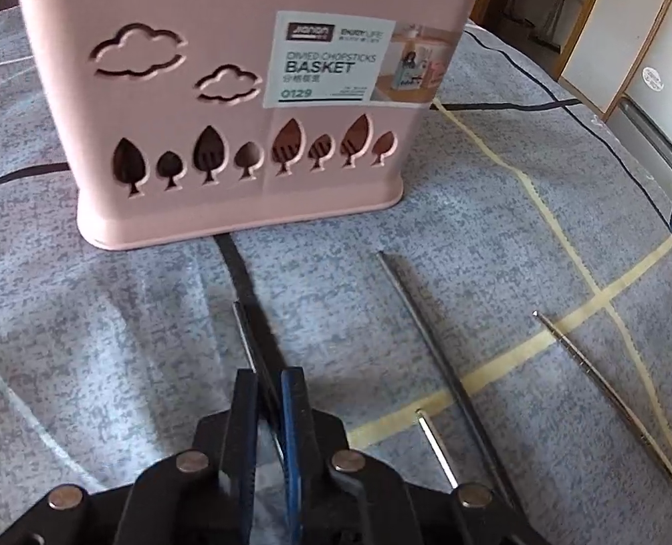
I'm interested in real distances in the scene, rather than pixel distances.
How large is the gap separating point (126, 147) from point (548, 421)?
0.183m

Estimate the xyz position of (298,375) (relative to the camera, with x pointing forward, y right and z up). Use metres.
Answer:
(0.113, -0.010, -0.029)

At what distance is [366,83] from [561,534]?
178mm

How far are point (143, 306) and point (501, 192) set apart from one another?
18.3 cm

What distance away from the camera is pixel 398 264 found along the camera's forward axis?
165 millimetres

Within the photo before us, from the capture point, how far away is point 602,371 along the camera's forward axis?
0.524ft

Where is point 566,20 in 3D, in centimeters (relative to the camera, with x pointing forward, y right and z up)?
(279.2, 221.1, 223.6)

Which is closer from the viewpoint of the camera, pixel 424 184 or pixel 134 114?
pixel 134 114

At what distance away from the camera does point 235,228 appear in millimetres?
157

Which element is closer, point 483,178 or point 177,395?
point 177,395

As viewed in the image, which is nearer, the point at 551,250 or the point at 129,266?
the point at 129,266

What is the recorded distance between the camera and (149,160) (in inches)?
4.74

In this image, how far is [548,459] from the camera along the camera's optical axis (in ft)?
0.431

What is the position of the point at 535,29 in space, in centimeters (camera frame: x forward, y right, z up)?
(284.9, 185.8, 209.2)

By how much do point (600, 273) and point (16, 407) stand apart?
0.270 meters

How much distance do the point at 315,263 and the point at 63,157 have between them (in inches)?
5.04

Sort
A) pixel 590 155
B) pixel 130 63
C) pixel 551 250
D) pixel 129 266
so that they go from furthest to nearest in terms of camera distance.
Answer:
pixel 590 155 > pixel 551 250 > pixel 129 266 > pixel 130 63

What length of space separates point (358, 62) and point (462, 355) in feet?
0.356

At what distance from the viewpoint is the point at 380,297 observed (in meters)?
0.154

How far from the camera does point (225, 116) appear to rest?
4.66 inches

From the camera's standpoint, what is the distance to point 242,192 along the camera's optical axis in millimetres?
149

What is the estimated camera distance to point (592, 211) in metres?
0.225

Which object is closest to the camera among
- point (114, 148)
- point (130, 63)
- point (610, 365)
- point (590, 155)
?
point (130, 63)
